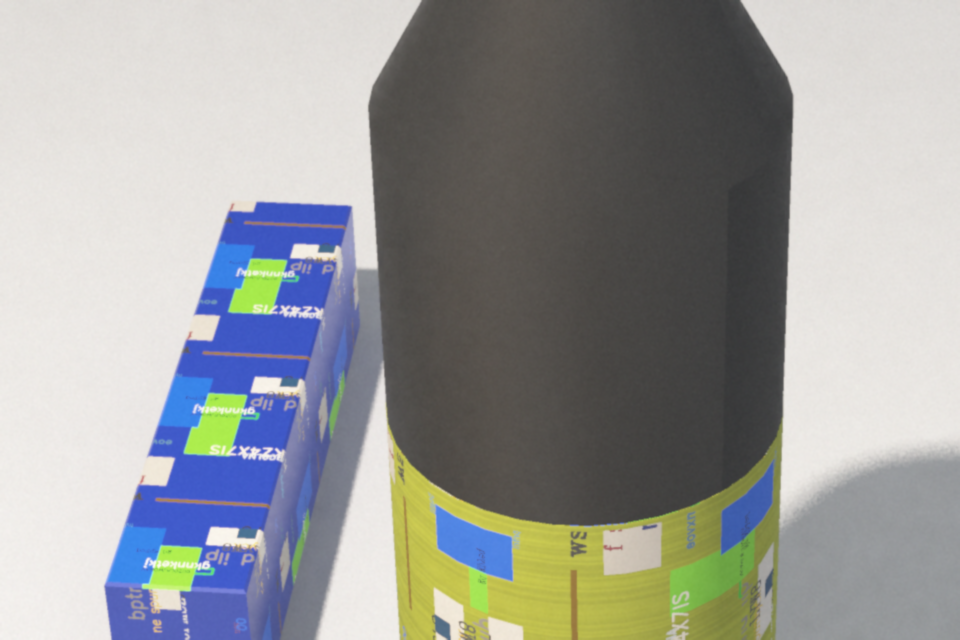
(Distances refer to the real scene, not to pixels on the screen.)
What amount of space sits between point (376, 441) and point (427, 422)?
274mm

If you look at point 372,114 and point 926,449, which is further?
point 926,449

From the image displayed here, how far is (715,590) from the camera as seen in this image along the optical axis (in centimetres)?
67.2

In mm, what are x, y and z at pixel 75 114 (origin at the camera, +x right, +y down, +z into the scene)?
(-141, -72, 1080)

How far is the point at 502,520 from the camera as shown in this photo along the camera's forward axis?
0.65m

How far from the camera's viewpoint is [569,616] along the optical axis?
2.180 ft

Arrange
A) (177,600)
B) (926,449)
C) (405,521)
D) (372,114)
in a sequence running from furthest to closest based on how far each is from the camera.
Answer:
1. (926,449)
2. (177,600)
3. (405,521)
4. (372,114)

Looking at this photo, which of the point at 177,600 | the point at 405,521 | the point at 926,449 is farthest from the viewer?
the point at 926,449

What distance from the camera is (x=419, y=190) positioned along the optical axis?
61.8 cm

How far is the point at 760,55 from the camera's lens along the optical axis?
0.63m

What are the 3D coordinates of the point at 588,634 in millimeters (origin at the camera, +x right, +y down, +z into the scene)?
(23, 68, 667)

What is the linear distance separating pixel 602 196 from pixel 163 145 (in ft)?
1.57

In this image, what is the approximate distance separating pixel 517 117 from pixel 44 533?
33.7 centimetres

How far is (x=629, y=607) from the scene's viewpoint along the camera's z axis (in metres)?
0.66

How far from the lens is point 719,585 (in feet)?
2.21

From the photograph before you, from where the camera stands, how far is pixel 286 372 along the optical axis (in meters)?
0.88

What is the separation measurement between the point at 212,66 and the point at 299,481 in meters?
0.27

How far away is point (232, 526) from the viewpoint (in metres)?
0.82

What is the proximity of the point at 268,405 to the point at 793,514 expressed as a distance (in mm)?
155

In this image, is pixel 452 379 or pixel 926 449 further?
pixel 926 449

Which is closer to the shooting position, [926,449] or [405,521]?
[405,521]

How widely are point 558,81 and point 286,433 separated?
10.79 inches

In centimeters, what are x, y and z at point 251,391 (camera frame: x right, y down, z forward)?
(-6.4, 2.0, 87.0)
